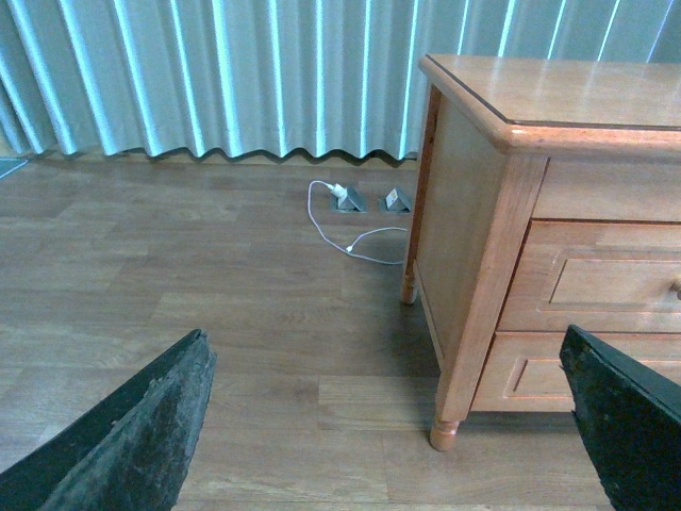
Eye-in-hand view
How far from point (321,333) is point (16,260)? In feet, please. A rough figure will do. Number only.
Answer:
3
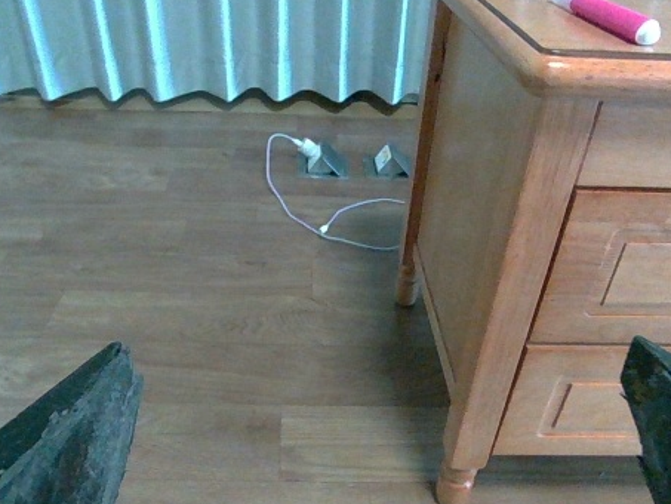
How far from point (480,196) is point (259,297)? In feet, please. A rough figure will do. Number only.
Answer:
2
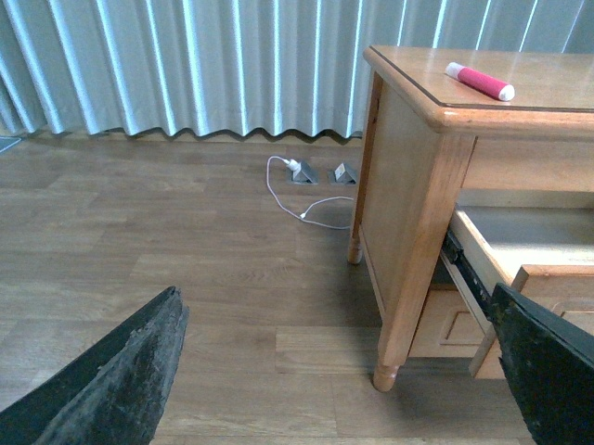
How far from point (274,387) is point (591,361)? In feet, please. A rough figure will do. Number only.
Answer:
2
